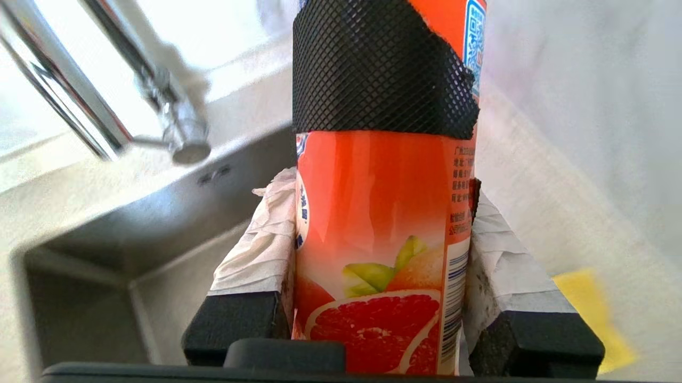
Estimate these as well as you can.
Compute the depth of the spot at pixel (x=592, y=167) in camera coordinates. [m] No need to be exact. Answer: 0.43 meters
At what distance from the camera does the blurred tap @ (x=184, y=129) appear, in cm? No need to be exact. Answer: 42 centimeters
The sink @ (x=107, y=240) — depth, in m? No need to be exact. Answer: 0.50 meters
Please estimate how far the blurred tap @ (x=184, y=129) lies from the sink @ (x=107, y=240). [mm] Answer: 223 millimeters
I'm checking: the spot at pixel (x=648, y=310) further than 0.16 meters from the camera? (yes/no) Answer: yes
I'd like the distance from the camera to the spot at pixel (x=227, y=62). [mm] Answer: 454 millimeters
